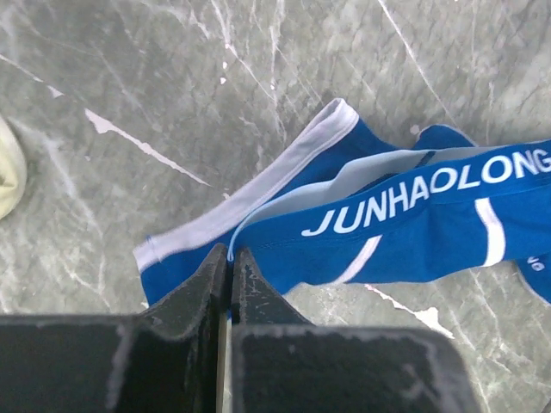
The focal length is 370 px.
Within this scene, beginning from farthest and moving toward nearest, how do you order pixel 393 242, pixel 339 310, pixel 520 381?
pixel 520 381 → pixel 339 310 → pixel 393 242

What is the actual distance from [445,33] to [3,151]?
0.322m

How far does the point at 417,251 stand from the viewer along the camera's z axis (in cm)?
25.1

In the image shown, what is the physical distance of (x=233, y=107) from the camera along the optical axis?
264 mm

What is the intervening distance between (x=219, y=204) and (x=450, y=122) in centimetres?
18.2

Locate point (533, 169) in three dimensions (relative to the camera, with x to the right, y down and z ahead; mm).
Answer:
(159, -23, 239)

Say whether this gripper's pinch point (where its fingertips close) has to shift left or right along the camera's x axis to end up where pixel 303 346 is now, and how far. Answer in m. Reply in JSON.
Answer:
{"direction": "right", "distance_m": 0.019}

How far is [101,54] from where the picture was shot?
24.9 centimetres

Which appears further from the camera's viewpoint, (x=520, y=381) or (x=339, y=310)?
(x=520, y=381)

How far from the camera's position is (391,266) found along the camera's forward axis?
0.256m

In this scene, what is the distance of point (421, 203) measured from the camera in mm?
237

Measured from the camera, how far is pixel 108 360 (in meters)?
0.031

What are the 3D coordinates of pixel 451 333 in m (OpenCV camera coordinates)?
(0.139, 0.101, 0.303)

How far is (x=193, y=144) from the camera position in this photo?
26.3 centimetres

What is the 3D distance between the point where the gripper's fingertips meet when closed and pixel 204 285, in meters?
0.050

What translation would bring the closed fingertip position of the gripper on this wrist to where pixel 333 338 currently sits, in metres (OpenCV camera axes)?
(0.022, -0.007, -0.115)

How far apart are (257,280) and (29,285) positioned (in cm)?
23.6

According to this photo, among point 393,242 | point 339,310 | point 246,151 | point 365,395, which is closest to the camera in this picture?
point 365,395

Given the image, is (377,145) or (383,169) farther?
(377,145)

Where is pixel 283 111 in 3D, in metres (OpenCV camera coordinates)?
(0.005, -0.068, 0.269)

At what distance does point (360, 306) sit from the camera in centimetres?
29.1

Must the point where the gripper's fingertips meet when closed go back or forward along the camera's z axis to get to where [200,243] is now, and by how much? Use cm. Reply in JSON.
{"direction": "forward", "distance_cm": 11.2}

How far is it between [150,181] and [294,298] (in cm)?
13.8

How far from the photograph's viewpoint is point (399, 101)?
0.917 feet

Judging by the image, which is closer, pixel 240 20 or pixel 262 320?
pixel 262 320

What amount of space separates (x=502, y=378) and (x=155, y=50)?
14.58 inches

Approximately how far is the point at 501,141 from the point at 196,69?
0.233 m
